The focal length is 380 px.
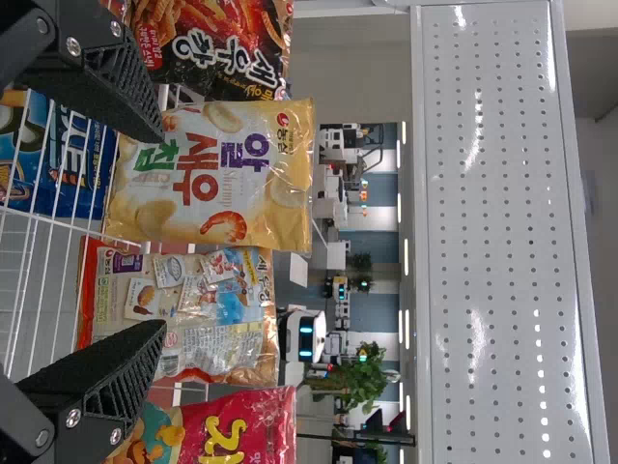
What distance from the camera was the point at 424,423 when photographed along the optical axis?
1.335 ft

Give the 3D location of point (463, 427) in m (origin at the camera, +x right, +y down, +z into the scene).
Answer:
(0.161, 0.212, 0.403)

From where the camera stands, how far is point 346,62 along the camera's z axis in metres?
2.01

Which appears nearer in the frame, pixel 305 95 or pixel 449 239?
pixel 449 239

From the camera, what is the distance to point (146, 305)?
1.246 feet

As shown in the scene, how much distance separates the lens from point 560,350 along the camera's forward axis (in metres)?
0.41

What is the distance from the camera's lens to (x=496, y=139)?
0.45 m

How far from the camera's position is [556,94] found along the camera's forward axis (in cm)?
45.5

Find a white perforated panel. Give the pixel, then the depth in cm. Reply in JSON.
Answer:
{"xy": [502, 233], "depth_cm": 43.3}

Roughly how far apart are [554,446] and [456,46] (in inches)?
18.58

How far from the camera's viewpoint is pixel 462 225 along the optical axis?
1.446 ft

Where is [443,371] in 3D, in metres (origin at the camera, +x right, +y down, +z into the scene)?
(0.143, 0.156, 0.415)

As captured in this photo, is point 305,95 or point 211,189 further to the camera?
point 305,95

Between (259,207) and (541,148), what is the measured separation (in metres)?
0.34

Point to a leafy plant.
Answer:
(362,377)

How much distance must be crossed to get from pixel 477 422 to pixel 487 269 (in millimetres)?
166

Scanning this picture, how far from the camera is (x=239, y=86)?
18.76 inches

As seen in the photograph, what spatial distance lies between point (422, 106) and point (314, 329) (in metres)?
4.03
